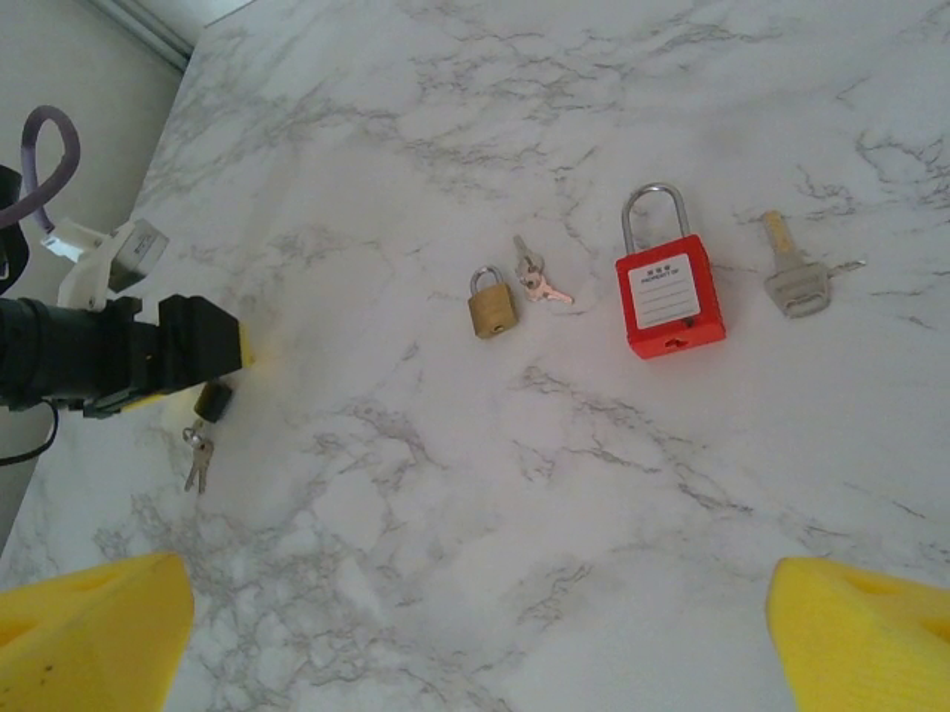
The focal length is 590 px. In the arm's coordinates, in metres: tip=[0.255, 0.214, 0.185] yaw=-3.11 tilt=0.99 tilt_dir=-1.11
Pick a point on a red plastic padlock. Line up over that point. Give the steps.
Red plastic padlock: at (671, 297)
Going straight down, the gripper lands at: (717, 611)
Offset right in the picture ~ 0.006 m (measured parallel to the ground, though from here the point appears left of the landing spot)
Offset up in the picture ~ 0.125 m
Picture right, in the arm's axes = (cos(yaw), sin(yaw)) = (cos(-3.11), sin(-3.11)) = (-1.000, -0.032)
Picture up, in the arm's axes = (-sin(yaw), cos(yaw)) = (0.032, -1.000)
Move = offset right * picture right + offset up * picture up = 0.006 * (-1.000, -0.032) + 0.125 * (0.032, -1.000) = (-0.002, -0.125) m
New position = tip + move = (0.255, 0.214) + (-0.002, -0.125) = (0.253, 0.089) m
Distance to move = sqrt((-0.002)**2 + (-0.125)**2) = 0.125 m
Lined up already (within 0.02 m)? 0.125 >= 0.02, so no
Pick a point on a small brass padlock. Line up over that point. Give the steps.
Small brass padlock: at (492, 304)
Going straight down, the gripper lands at: (717, 611)
Offset right in the picture ~ -0.089 m
Offset up in the picture ~ 0.155 m
Picture right, in the arm's axes = (cos(yaw), sin(yaw)) = (cos(-3.11), sin(-3.11)) = (-1.000, -0.032)
Picture up, in the arm's axes = (-sin(yaw), cos(yaw)) = (0.032, -1.000)
Move = offset right * picture right + offset up * picture up = -0.089 * (-1.000, -0.032) + 0.155 * (0.032, -1.000) = (0.094, -0.152) m
New position = tip + move = (0.255, 0.214) + (0.094, -0.152) = (0.349, 0.062) m
Distance to move = sqrt(0.094**2 + (-0.152)**2) = 0.179 m
Lined up already (within 0.02 m)? 0.179 >= 0.02, so no
